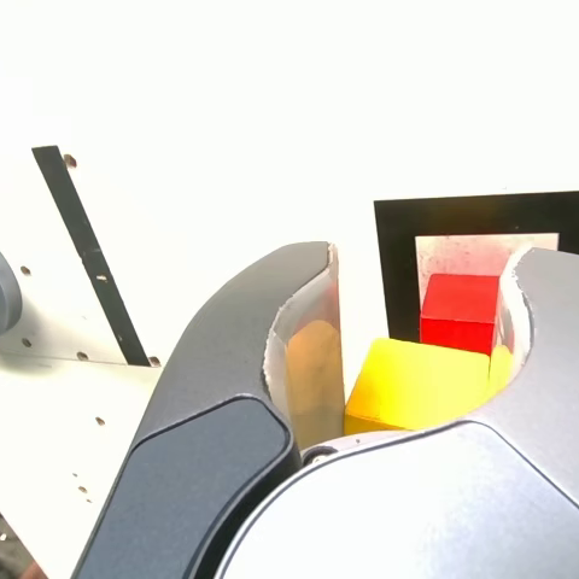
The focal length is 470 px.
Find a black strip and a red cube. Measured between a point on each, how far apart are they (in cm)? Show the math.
Black strip: pixel (50, 162), depth ≈ 25.9 cm
Red cube: pixel (457, 316), depth ≈ 19.4 cm
Gap in the image plane ≈ 22.4 cm
Depth gap = 25.9 - 19.4 = 6.5 cm
Straight-line distance = √(gap in the image plane² + depth gap²) = √(22.4² + 6.5²) = 23.3 cm
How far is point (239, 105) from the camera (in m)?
0.212
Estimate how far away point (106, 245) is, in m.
0.277
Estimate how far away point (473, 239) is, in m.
0.212
